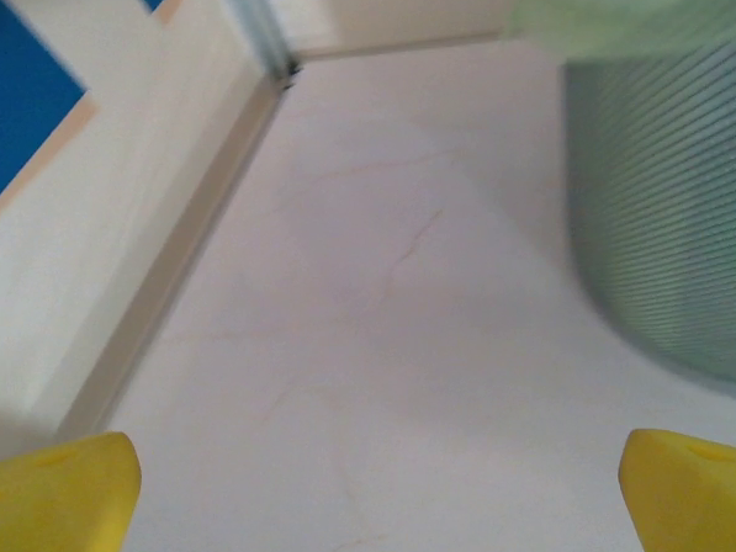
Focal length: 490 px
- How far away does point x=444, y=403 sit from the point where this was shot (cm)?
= 29.2
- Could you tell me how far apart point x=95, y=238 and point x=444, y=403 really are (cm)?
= 31.7
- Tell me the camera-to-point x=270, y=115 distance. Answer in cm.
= 53.6
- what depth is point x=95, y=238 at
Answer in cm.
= 40.6
